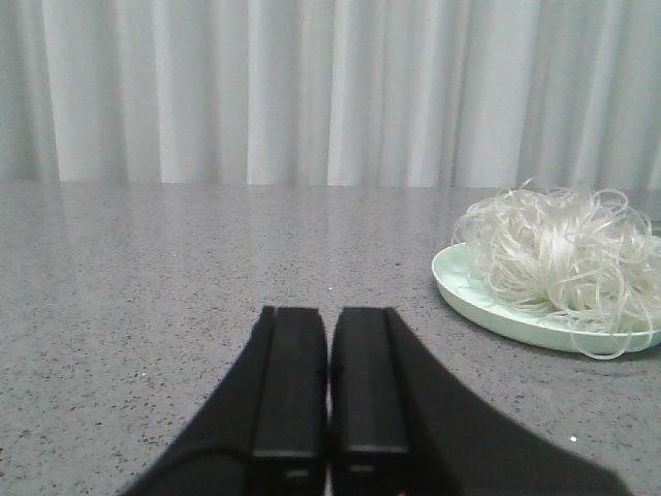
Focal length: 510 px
<question>Give the range difference of pixel [623, 101] relative to pixel [202, 316]. [centimetres] Leave out the unit.</question>
<answer>42.6</answer>
<question>depth of pixel [508, 199]
[centimetres] Leave out the unit.</question>
<answer>41.1</answer>
<question>depth of pixel [1, 212]
[centimetres] Leave out the unit.</question>
<answer>62.2</answer>
<question>Guess how far pixel [305, 365] is from the lens. [centimetres] Leave out the unit.</question>
<answer>9.2</answer>
